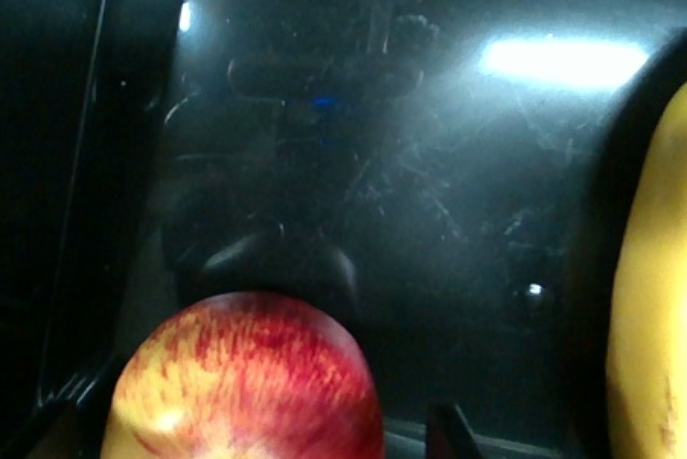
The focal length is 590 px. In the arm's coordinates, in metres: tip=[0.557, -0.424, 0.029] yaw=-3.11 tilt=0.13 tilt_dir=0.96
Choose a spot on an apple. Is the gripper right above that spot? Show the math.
Apple: pixel (246, 432)
Where the gripper would land: (252, 434)
Offset right in the picture ≈ 0.004 m
Offset up in the picture ≈ 0.021 m
Picture right, in the arm's axes = (cos(yaw), sin(yaw)) = (cos(-3.11), sin(-3.11)) = (-1.000, -0.032)
Picture up, in the arm's axes = (-sin(yaw), cos(yaw)) = (0.032, -1.000)
Move = offset right × picture right + offset up × picture up = 0.004 × (-1.000, -0.032) + 0.021 × (0.032, -1.000) = (-0.003, -0.021) m
Goal = tip + move = (0.557, -0.424) + (-0.003, -0.021) = (0.554, -0.445) m
Distance to move = √((-0.003)² + (-0.021)²) = 0.021 m
Lined up (within 0.02 m)? 0.021 ≥ 0.02, so no
